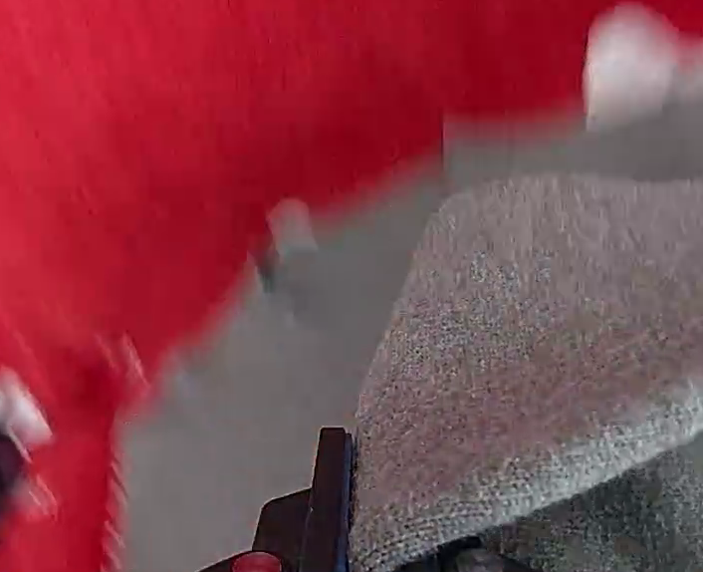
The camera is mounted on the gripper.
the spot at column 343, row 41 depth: 24 centimeters.
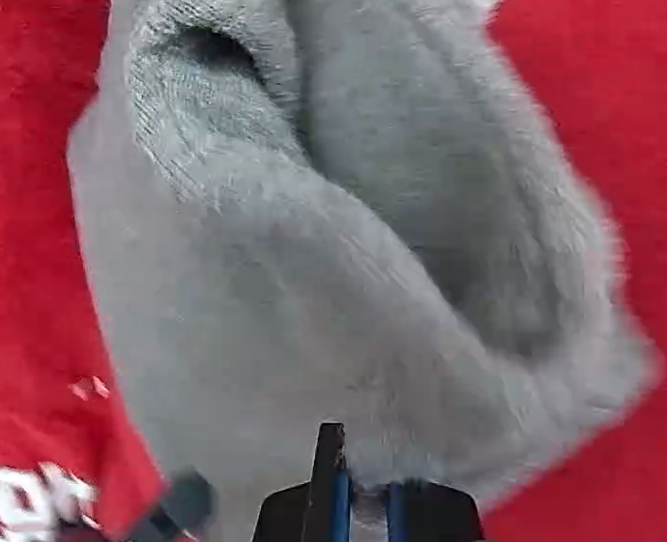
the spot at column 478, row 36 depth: 12 centimeters.
